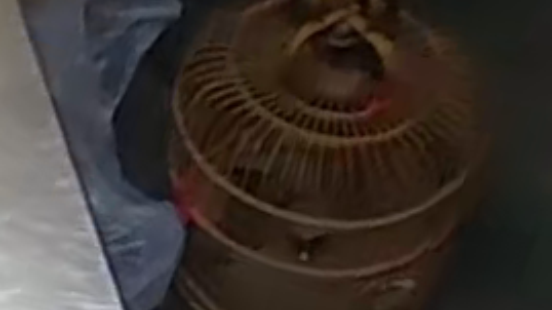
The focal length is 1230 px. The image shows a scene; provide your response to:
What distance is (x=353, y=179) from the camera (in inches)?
51.94

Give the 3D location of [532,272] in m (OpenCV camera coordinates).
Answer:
(0.300, 0.137, 1.430)

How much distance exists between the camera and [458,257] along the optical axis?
141.7 cm

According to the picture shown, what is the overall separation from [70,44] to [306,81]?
0.26 meters

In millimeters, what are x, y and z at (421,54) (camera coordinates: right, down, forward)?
(161, -111, 1361)

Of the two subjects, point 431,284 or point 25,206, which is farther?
point 431,284

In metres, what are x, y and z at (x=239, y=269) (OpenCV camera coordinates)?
(-0.041, 0.130, 1.393)

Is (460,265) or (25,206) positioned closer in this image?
(25,206)

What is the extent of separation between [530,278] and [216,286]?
1.200ft

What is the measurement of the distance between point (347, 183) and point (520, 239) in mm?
245

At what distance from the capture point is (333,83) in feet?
4.21

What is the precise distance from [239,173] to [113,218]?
244 millimetres

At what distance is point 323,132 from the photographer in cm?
121.8

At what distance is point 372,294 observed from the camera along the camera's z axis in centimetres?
141.1

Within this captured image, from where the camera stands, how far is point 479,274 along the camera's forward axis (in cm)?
142.3

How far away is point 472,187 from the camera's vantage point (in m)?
1.35

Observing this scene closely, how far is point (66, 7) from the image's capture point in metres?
1.17

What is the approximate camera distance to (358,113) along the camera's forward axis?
1.24m

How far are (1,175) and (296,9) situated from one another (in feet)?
2.45

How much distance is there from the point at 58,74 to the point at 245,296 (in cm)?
37.3
